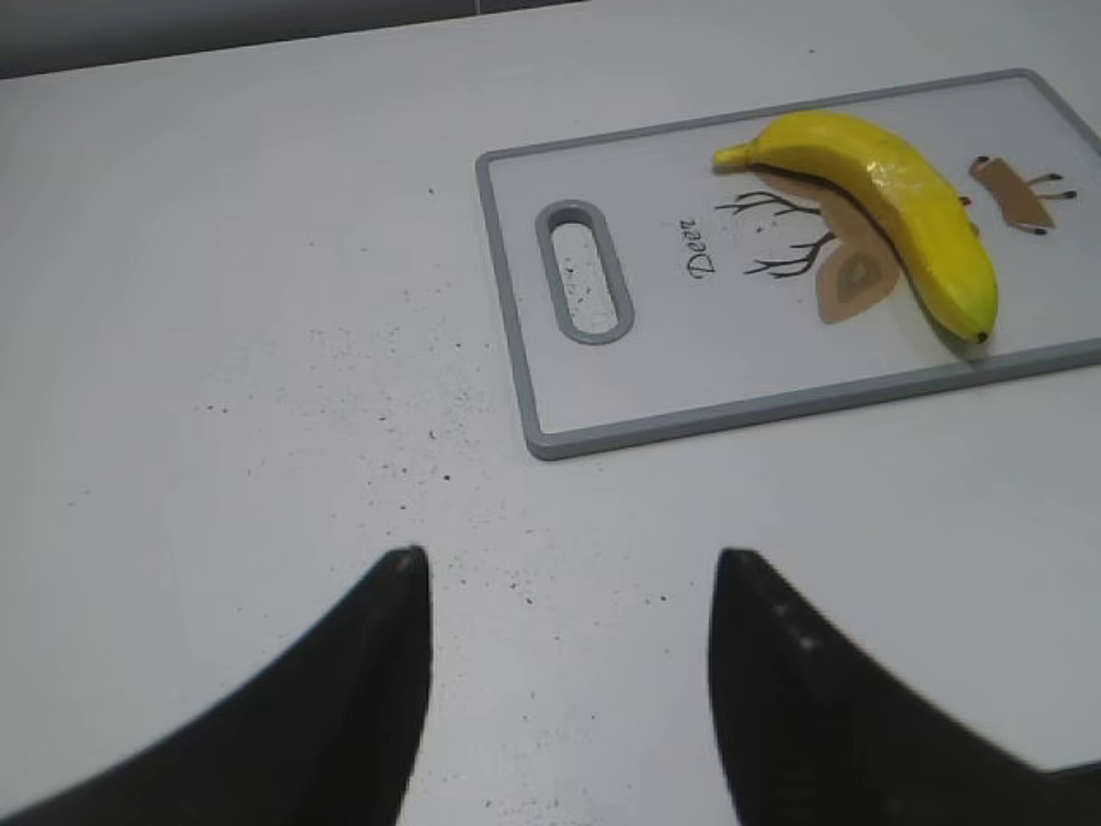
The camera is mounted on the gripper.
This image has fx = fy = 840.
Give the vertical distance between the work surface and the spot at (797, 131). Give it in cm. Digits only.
3
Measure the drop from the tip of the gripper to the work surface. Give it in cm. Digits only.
22
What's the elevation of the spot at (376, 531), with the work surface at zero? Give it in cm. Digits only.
0
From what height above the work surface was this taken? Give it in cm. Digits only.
34
